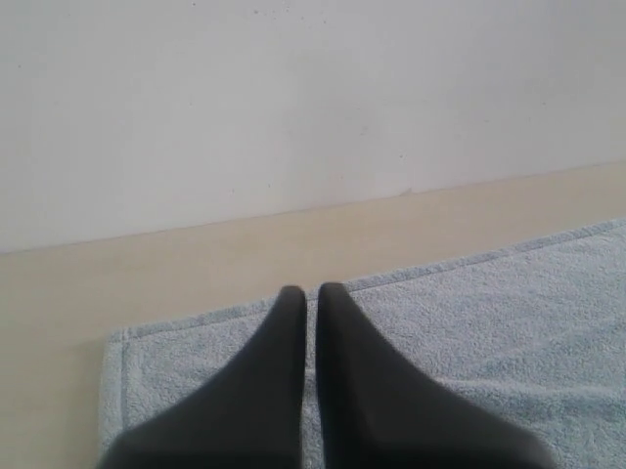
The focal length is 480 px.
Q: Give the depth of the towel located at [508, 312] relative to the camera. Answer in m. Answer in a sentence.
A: It's 0.473 metres away.
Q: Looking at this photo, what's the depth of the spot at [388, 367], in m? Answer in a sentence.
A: It's about 0.077 metres away.
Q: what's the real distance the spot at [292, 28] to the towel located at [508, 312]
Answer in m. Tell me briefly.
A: Roughly 0.417 metres.
